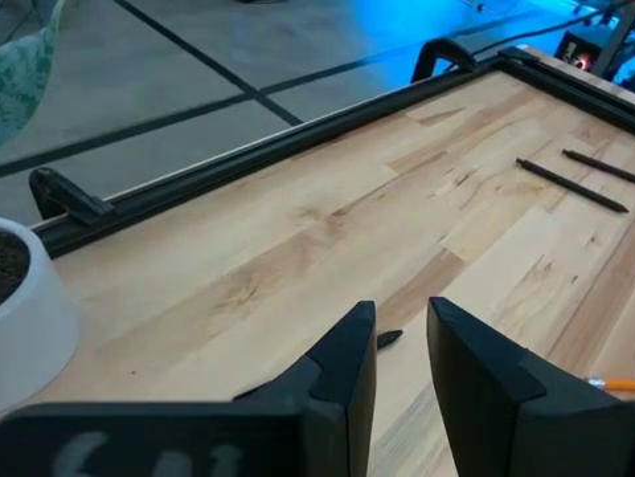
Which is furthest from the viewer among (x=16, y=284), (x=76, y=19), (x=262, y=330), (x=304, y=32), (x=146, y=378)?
(x=304, y=32)

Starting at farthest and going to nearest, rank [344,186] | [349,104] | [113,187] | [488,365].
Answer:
[349,104]
[113,187]
[344,186]
[488,365]

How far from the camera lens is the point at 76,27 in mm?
2595

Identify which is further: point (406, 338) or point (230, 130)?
point (230, 130)

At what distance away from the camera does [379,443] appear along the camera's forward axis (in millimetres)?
275

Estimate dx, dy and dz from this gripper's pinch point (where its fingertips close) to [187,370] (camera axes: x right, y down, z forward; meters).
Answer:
(-0.109, 0.069, 0.192)

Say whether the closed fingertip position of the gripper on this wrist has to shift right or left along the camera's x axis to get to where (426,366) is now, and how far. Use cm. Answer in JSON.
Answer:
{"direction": "right", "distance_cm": 6.2}

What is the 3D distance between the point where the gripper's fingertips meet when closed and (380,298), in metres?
0.254

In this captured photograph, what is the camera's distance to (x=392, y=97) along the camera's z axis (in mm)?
597

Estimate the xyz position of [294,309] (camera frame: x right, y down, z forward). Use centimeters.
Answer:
(-1.7, 5.6, 34.2)

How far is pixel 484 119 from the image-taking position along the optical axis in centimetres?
60.7

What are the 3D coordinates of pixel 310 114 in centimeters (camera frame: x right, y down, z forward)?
(-3.1, -63.0, 220.6)

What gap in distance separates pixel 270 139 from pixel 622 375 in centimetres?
40.3

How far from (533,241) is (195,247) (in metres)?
0.335

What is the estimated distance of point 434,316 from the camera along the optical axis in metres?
0.095

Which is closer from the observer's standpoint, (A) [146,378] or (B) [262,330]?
(A) [146,378]

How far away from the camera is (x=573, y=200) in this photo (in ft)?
1.611

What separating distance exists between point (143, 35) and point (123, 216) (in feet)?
8.808

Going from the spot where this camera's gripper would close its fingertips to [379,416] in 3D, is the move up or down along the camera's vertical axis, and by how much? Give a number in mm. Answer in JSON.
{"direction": "down", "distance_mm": 101}

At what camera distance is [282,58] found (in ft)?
8.623

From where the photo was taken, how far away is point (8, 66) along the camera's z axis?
213mm

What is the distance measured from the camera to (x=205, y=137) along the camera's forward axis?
6.409ft

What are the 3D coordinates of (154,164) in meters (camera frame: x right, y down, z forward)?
(-0.644, -0.292, 1.778)

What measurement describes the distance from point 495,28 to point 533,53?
11.031ft

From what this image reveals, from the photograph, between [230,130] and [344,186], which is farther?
[230,130]

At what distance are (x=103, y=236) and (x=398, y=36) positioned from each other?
3274 millimetres

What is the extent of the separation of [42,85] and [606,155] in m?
0.659
